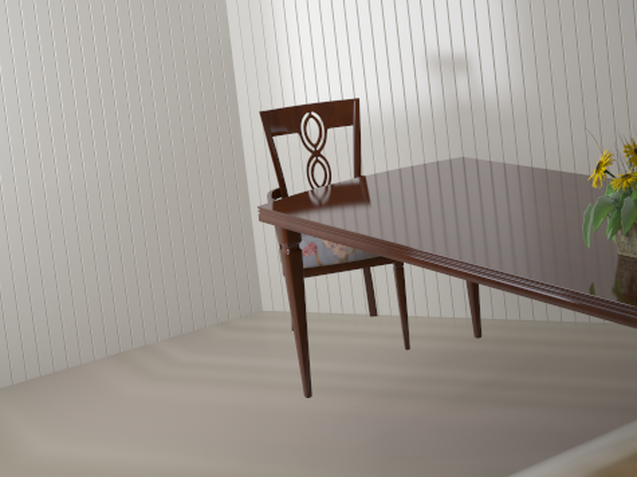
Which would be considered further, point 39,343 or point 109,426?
point 39,343

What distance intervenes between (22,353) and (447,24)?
198 centimetres

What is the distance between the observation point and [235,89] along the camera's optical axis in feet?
15.7

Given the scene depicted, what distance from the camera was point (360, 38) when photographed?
14.7ft

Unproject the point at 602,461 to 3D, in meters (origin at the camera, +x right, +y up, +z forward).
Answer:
(0.77, -0.59, 3.34)

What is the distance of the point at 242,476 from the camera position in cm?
353

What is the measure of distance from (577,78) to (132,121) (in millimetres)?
1697

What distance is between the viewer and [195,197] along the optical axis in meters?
4.78

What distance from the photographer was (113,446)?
3847mm

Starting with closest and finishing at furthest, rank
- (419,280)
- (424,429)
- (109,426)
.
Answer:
(424,429) → (109,426) → (419,280)

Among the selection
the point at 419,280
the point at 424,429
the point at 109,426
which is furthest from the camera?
the point at 419,280

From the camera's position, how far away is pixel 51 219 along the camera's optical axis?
449 centimetres

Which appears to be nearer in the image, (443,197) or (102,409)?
(443,197)

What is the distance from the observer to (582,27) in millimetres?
4112

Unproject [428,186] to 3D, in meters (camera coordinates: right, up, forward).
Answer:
(0.31, 0.14, 3.33)

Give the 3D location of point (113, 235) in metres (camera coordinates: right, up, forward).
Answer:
(-0.79, 0.02, 4.62)

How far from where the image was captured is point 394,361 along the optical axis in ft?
14.0

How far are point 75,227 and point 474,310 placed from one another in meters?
1.63

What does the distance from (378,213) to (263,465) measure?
91 cm

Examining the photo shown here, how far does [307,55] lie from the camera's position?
461 centimetres

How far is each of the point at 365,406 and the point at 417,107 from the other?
46.5 inches

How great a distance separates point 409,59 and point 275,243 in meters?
0.98

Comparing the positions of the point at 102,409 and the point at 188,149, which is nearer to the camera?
the point at 102,409
